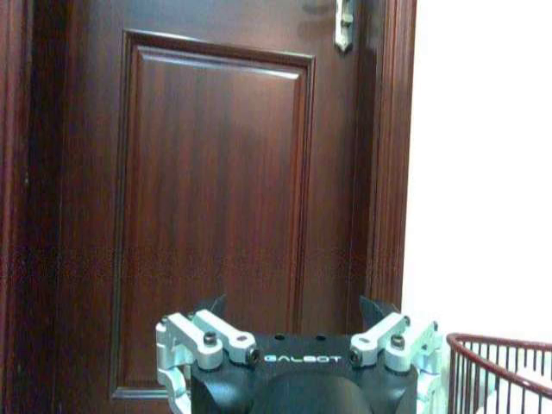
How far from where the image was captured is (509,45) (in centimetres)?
62.6

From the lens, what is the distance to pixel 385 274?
22.67 inches

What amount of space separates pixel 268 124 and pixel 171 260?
330 mm

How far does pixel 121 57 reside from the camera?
0.619 meters

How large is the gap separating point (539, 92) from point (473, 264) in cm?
33.5

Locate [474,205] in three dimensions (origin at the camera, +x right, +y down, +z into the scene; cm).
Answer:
(43.1, -1.0, 61.5)

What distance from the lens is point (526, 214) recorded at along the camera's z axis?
628 mm

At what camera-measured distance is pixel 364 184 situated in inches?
24.60

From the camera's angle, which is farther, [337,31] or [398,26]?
[337,31]

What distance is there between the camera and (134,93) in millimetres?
626

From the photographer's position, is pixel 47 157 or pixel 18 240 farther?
pixel 47 157

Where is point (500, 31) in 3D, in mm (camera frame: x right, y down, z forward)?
(496, -304, 624)

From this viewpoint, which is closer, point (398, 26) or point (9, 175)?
point (9, 175)

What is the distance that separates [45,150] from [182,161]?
10.29 inches

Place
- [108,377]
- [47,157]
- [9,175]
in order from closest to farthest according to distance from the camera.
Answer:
1. [9,175]
2. [47,157]
3. [108,377]

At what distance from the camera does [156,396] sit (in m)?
0.634

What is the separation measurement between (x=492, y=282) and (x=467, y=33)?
16.51 inches

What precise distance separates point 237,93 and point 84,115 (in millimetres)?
338

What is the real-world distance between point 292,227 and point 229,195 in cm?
16.1

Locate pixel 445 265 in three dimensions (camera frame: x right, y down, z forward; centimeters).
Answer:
(35.9, 8.7, 60.5)

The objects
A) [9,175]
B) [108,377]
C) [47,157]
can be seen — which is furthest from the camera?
[108,377]

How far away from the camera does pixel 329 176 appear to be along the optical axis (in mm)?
687

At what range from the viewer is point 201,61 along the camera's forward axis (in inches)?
25.35
